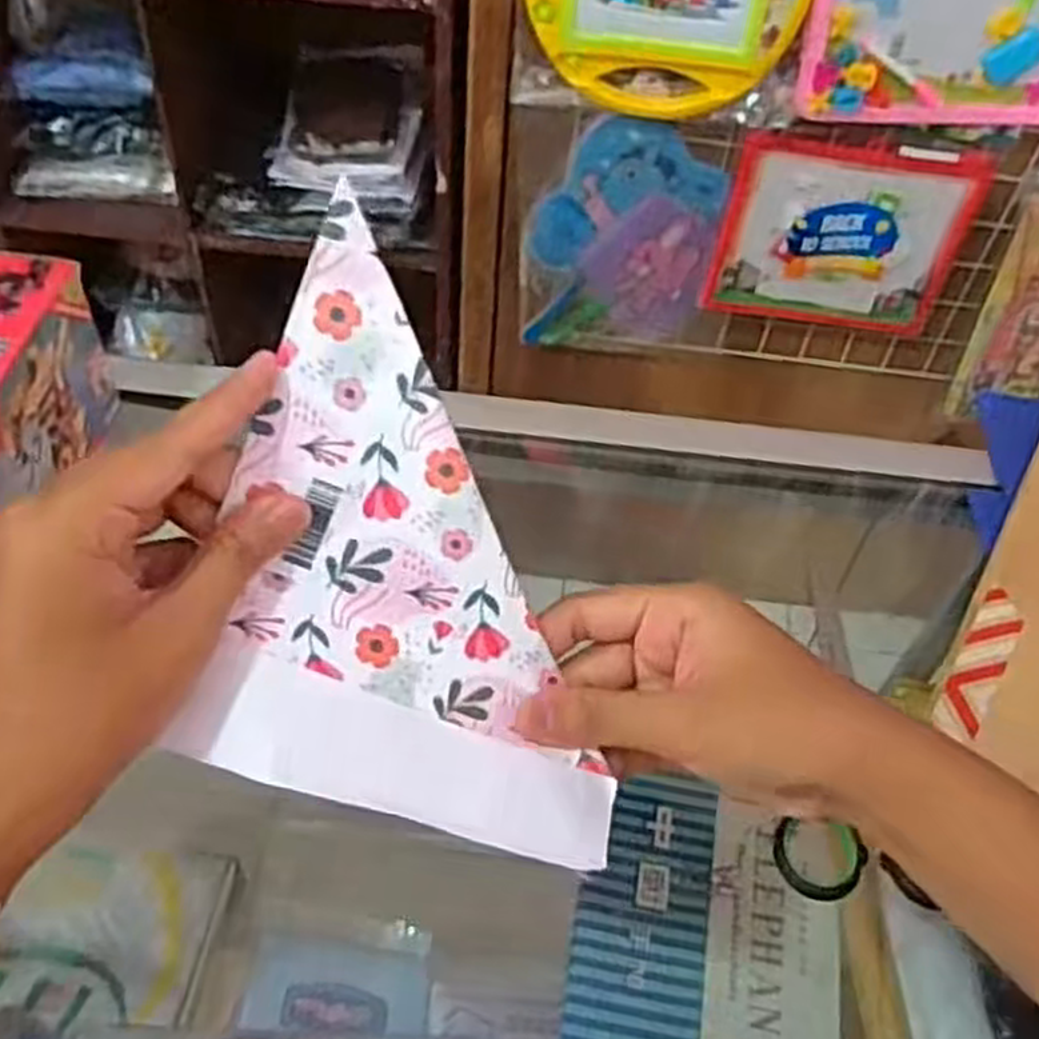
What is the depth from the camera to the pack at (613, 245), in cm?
125.6
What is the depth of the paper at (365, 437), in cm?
30.4
